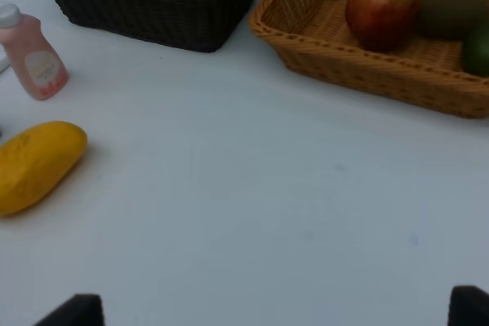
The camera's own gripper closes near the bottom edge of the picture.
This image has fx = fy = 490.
The forward distance from the fingertips along the approach axis to the yellow mango is three hundred twenty-six millimetres.
For alignment with the yellow mango, the direction of travel is left.
